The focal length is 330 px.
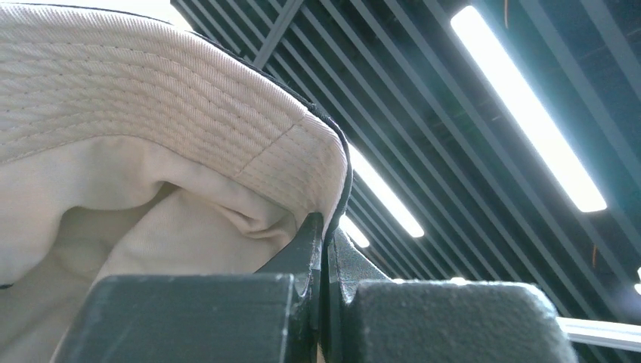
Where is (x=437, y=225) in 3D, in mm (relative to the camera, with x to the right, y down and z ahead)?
(819, 302, 2408)

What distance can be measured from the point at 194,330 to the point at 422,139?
6.964 ft

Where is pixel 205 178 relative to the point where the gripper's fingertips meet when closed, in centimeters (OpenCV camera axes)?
(-6.0, -2.2, 1.6)

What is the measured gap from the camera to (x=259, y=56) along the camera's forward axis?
226.7 cm

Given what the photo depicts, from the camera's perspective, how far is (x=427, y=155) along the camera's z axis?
6.861ft

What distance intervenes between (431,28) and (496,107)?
533mm

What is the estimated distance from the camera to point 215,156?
0.524 feet

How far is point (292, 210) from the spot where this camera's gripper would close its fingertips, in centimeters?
2.7

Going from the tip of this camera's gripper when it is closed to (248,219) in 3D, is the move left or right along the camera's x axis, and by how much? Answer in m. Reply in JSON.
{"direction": "left", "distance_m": 0.041}

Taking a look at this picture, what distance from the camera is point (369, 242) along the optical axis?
9.856 ft

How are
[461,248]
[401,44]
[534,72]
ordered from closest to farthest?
1. [534,72]
2. [401,44]
3. [461,248]

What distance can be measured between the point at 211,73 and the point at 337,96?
6.904ft

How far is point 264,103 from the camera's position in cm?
13.7

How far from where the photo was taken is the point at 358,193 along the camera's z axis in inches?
105.52

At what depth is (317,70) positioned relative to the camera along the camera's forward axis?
6.978 feet

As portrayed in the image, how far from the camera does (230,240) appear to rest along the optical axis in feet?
0.583

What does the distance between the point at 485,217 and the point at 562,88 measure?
1.002 meters

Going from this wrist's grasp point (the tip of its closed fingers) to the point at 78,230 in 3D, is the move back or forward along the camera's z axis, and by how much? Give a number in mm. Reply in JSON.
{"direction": "forward", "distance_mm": 22}

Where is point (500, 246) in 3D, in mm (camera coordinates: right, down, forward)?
(1209, 425, 2246)

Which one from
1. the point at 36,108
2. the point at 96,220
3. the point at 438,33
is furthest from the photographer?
the point at 438,33

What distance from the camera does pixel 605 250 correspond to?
1.758m

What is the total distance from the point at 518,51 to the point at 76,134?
67.33 inches

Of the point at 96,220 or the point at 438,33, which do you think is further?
the point at 438,33

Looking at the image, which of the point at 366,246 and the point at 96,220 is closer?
the point at 96,220

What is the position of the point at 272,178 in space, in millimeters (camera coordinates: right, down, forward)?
(-26, -3, 160)

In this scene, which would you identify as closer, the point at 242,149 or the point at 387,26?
the point at 242,149

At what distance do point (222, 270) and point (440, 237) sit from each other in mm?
2541
